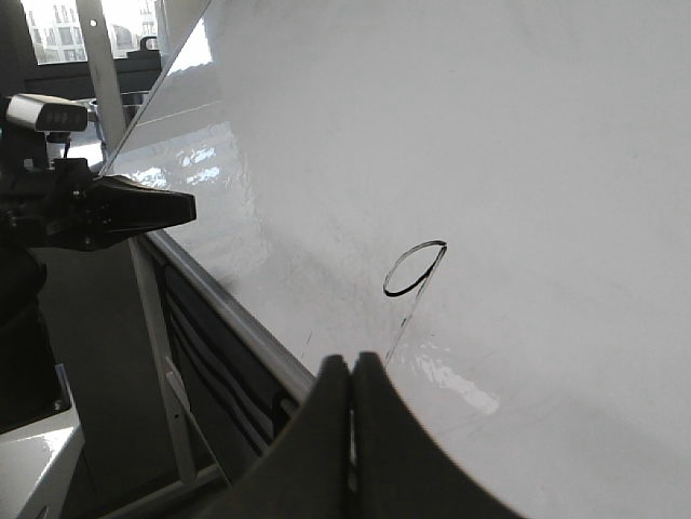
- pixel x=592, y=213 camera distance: 28.1 cm
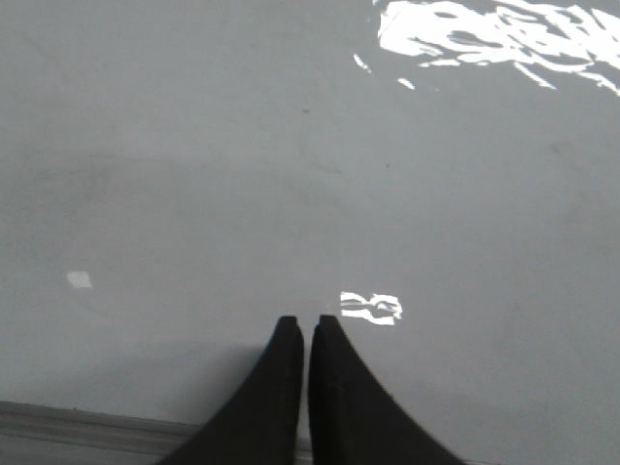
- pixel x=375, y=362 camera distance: 13.7 cm
